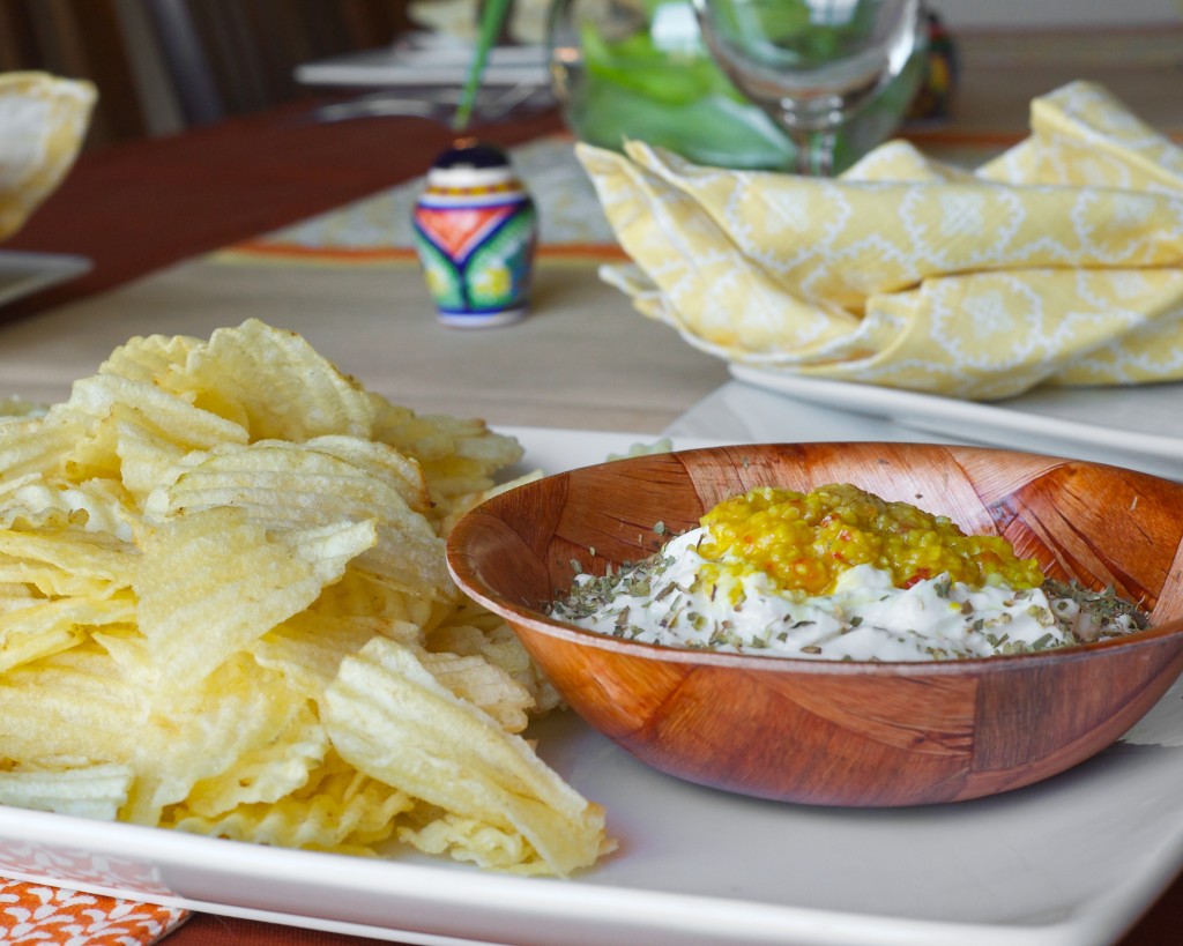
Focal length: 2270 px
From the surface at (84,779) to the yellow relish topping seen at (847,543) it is 15.8 cm.
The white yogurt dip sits 44.9 cm from the camera.
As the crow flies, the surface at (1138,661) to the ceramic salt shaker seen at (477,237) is 42.5 cm.
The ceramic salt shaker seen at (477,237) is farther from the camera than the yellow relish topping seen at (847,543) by 34.5 cm.
